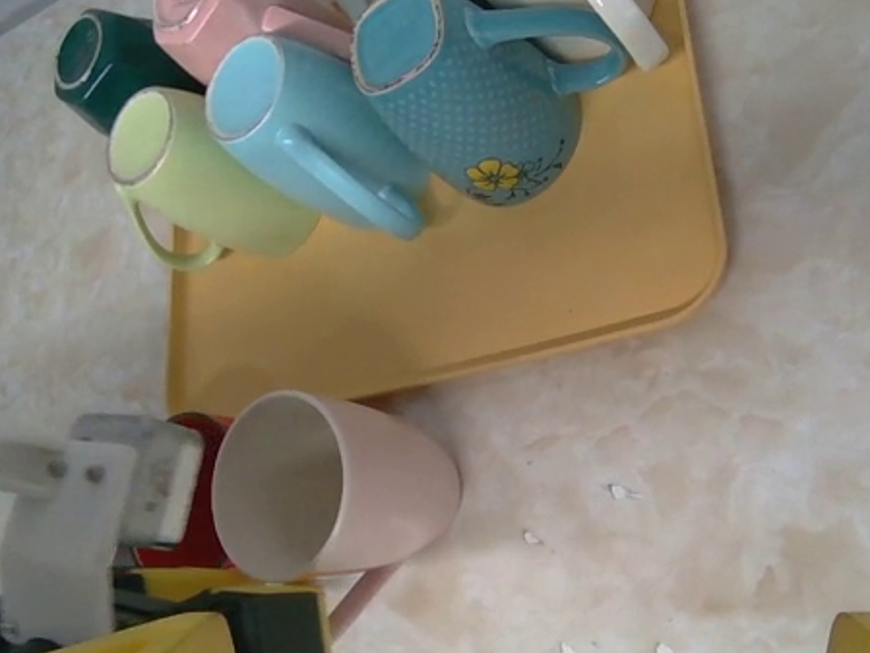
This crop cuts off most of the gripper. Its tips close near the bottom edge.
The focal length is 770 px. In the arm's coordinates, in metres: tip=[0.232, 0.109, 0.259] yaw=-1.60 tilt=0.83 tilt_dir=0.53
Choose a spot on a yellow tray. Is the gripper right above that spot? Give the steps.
Yellow tray: at (487, 307)
Going straight down, the gripper lands at: (839, 570)
Gap right in the image ≈ -0.163 m
Gap up in the image ≈ 0.133 m
Image right, in the arm's axes = (cos(yaw), sin(yaw)) = (cos(-1.60), sin(-1.60)) = (-0.029, -1.000)
Image up, in the arm's axes = (-sin(yaw), cos(yaw)) = (1.000, -0.029)
Move = gap right × image right + gap up × image up = -0.163 × (-0.029, -1.000) + 0.133 × (1.000, -0.029) = (0.138, 0.159) m
New position = tip + move = (0.232, 0.109) + (0.138, 0.159) = (0.370, 0.268) m
Distance to move = √(0.138² + 0.159²) = 0.211 m
Lined up (within 0.02 m)? 0.211 ≥ 0.02, so no
